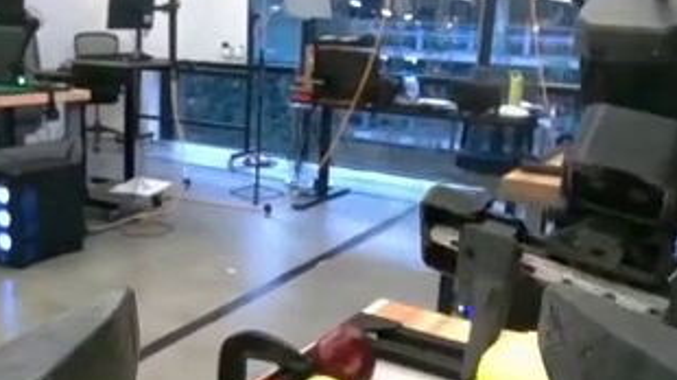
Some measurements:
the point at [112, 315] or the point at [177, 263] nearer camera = The point at [112, 315].
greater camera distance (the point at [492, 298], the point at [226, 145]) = The point at [226, 145].
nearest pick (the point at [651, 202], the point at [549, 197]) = The point at [651, 202].
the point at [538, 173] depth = 209 cm.
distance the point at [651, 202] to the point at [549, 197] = 166 cm.
